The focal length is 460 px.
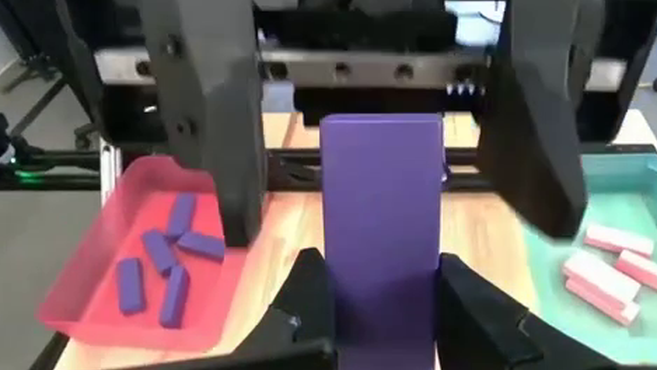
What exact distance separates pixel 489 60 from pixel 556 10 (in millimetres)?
25

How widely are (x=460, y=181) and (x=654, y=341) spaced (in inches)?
11.64

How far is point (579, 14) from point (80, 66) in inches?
5.89

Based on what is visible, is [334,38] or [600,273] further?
[600,273]

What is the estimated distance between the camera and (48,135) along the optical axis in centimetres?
237.9

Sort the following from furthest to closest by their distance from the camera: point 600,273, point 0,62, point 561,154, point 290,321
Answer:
point 0,62 → point 600,273 → point 561,154 → point 290,321

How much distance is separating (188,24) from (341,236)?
0.230 ft

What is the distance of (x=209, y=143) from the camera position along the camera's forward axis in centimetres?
10.1

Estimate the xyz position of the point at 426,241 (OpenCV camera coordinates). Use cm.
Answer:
(2.0, 1.2, 9.1)

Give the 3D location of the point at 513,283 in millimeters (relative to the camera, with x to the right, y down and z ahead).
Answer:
(219, 117, 516)

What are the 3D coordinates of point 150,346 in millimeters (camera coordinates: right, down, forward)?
(-195, 179, 514)

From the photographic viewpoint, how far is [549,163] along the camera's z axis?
0.311 feet

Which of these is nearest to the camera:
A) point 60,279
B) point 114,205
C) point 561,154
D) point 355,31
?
point 561,154

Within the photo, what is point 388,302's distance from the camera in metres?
0.094

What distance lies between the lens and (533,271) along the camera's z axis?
1.719ft

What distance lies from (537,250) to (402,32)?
1.584ft

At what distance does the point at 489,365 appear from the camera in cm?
6.5

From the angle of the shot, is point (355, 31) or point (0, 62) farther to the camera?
point (0, 62)

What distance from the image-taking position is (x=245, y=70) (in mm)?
115

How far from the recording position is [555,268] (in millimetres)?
521

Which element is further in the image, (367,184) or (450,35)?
(450,35)

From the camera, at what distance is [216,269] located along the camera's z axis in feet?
1.912

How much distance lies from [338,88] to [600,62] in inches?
3.54
